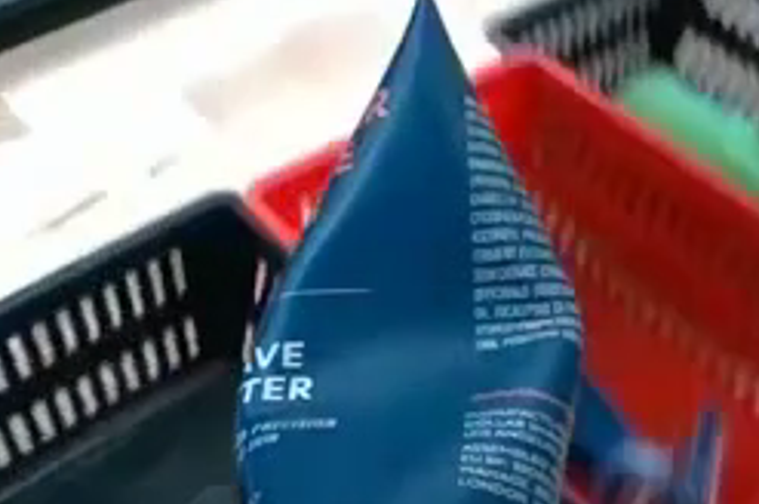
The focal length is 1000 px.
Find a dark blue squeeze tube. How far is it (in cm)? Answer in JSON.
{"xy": [413, 367], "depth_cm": 10.3}
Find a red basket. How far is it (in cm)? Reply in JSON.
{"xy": [742, 324], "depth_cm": 29.1}
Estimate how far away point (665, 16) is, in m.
0.37
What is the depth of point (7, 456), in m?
0.27
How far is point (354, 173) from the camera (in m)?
0.12
